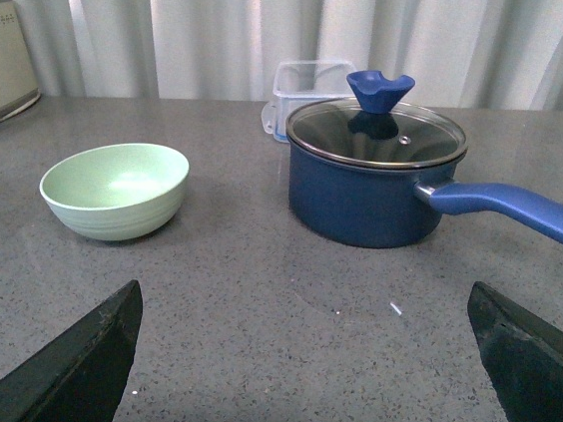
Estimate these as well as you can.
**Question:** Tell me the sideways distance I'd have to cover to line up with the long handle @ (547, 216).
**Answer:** 6.7 in right

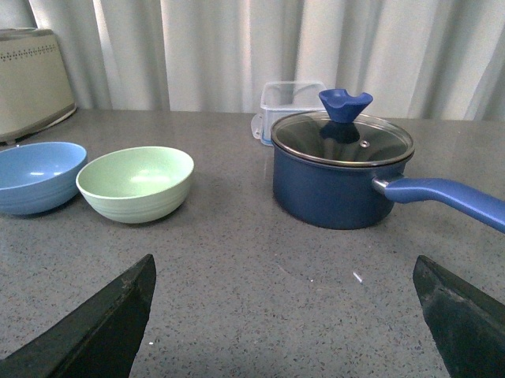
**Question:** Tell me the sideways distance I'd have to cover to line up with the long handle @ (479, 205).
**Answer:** 6.7 in right

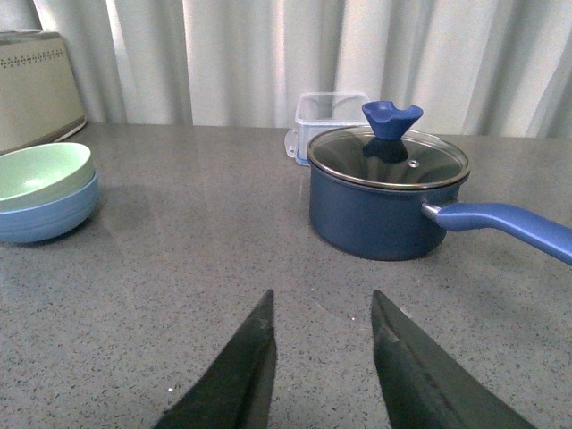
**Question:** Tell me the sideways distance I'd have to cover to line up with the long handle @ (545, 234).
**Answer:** 6.7 in right

